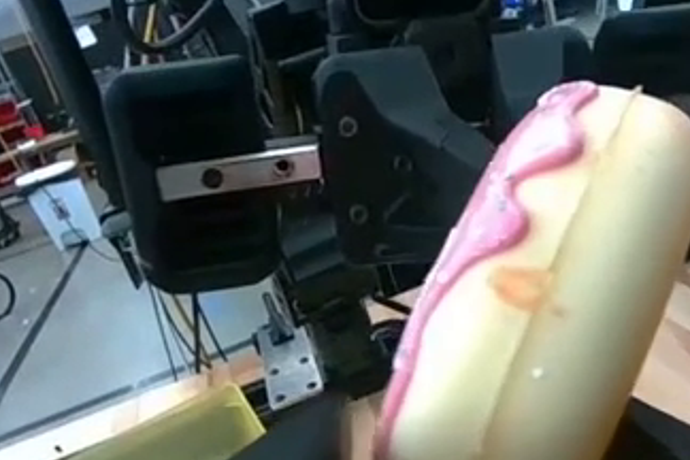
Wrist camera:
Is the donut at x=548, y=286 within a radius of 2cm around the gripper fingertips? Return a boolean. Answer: False
